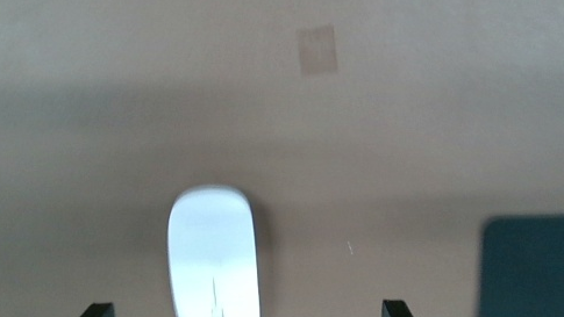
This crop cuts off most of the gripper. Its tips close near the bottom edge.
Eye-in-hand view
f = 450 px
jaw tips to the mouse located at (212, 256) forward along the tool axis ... 13.6cm
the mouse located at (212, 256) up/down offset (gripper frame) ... down 2.8cm
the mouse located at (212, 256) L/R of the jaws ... left
